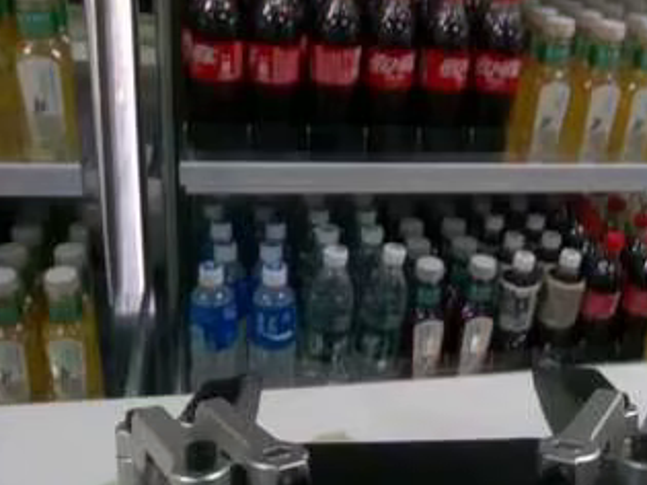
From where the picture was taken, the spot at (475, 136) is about 89 cm away.
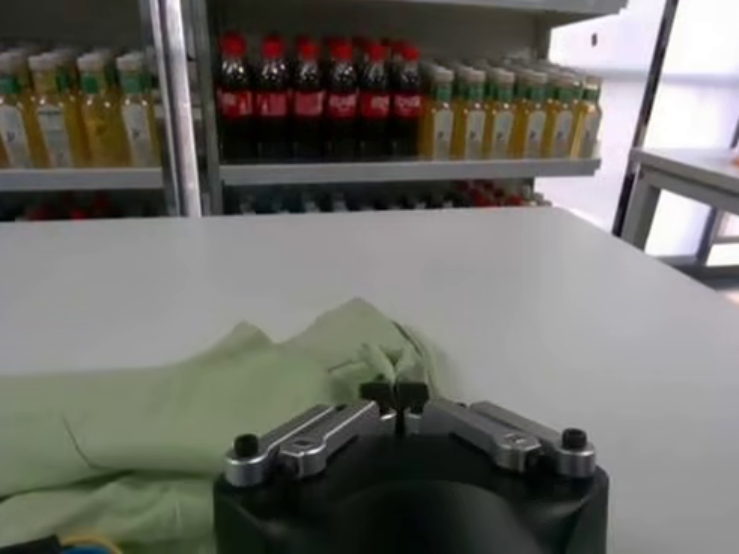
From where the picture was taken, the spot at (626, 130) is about 178 cm away.
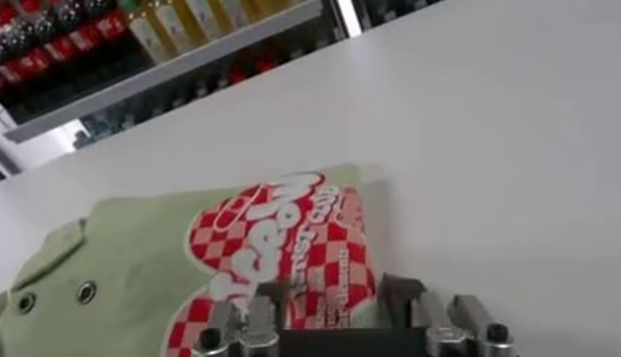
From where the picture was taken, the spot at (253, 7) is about 102 cm away.
